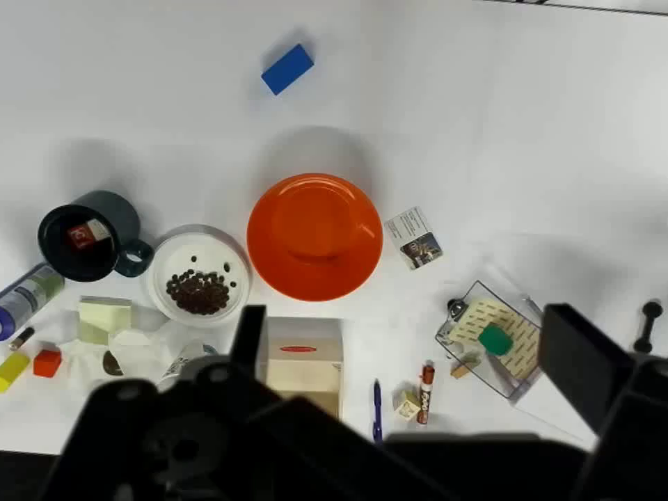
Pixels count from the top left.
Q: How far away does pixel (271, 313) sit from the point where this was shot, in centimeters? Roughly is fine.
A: 76 centimeters
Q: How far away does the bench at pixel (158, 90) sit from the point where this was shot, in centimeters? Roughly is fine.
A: 62 centimeters
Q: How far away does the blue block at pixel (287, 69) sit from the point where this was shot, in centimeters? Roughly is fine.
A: 59 centimeters
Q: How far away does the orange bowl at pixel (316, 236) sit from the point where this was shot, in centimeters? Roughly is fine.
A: 70 centimeters
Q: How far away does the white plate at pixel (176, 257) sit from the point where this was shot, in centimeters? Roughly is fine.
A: 72 centimeters
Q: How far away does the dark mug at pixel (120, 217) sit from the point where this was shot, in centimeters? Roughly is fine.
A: 64 centimeters
